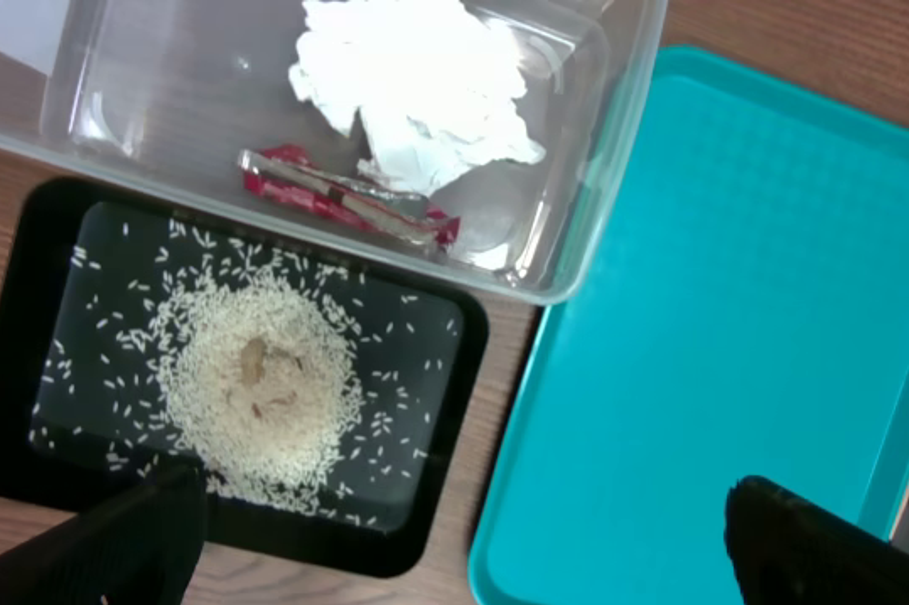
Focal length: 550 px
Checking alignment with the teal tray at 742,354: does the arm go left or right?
right

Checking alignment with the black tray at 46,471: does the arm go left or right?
left

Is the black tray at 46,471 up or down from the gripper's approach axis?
down

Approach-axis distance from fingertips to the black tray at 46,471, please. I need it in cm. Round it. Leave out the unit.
19

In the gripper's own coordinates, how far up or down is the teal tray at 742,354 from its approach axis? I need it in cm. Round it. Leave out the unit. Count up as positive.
-13

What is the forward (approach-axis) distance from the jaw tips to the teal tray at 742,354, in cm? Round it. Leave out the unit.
27

